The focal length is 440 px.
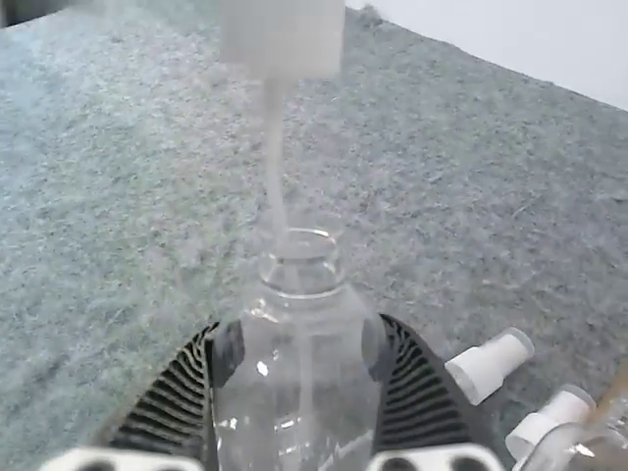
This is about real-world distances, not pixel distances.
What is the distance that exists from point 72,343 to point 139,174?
12.8 centimetres

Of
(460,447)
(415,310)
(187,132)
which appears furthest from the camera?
(187,132)

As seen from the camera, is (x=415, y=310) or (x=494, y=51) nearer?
(x=415, y=310)

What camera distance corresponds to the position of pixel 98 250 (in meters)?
0.27

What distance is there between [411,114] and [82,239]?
26.1 centimetres

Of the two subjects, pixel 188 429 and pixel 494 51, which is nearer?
pixel 188 429

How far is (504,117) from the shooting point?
0.37m

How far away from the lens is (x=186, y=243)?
276mm

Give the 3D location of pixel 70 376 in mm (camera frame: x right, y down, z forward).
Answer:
(-129, 71, 227)

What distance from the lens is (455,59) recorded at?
0.42 m

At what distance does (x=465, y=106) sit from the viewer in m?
0.37

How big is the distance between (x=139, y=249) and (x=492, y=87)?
32.1 cm

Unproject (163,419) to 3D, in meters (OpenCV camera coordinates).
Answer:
(-0.030, 0.035, 0.084)

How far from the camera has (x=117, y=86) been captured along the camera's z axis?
0.38m

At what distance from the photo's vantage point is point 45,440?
207 millimetres

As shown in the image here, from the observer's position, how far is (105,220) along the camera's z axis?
0.29 m
